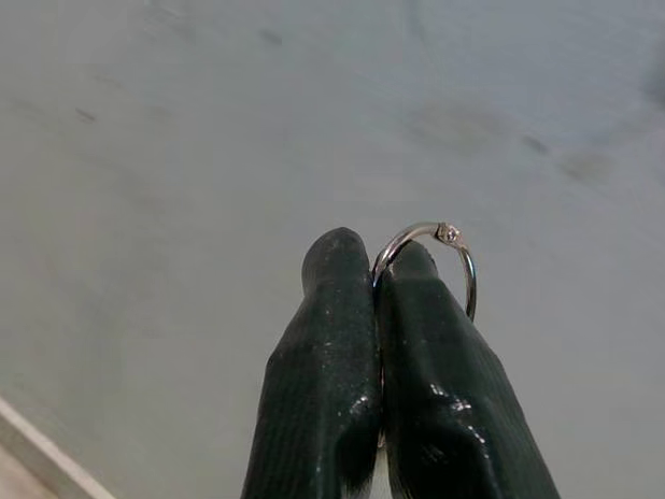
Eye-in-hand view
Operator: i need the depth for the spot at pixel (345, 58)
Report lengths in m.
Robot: 0.398 m
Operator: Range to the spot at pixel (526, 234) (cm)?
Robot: 37.6 cm
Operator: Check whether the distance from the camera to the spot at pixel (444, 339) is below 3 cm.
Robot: nope
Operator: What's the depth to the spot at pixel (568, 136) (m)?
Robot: 0.349 m
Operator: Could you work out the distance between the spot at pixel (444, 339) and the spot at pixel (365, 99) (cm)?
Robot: 37.0 cm
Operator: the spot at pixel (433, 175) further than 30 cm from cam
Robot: yep
